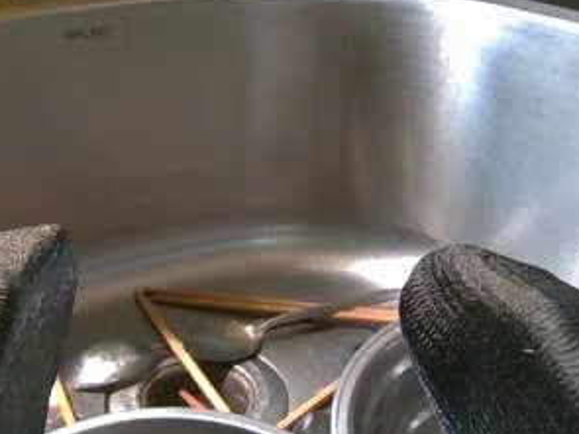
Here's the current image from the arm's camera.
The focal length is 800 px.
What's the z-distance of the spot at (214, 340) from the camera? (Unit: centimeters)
About 52.9cm.
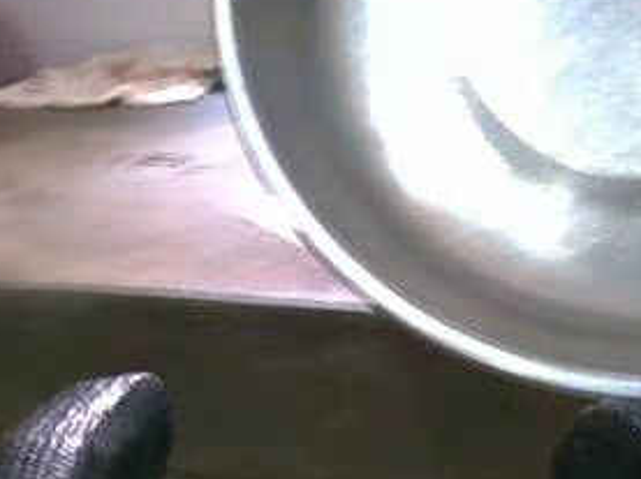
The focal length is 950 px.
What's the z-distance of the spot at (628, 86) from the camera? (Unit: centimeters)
About 21.0cm.
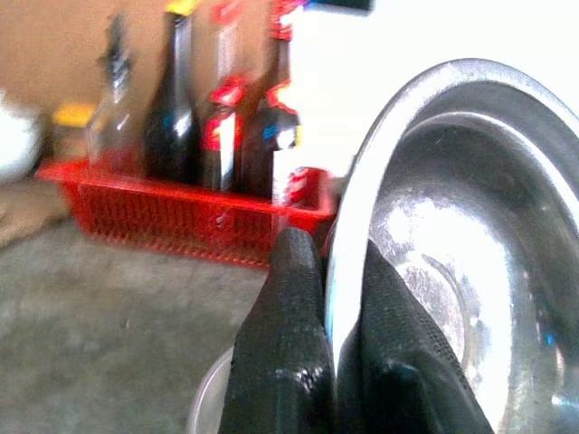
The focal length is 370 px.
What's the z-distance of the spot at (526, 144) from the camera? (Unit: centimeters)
About 13.9cm.
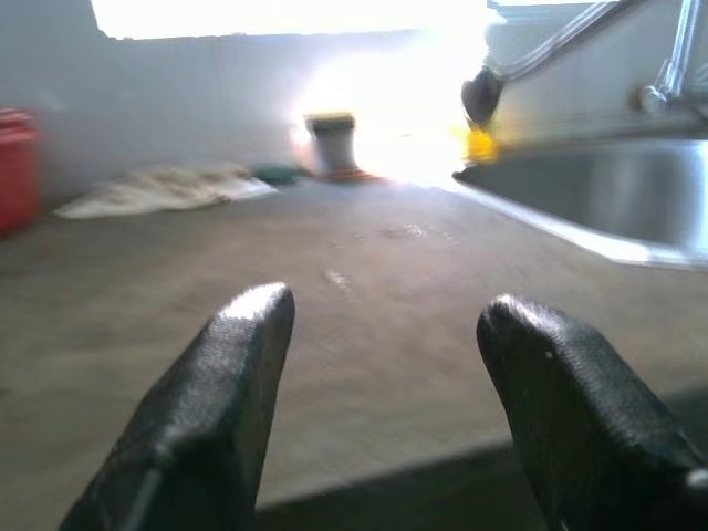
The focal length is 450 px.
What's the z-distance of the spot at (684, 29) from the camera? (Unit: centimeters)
About 73.5cm.
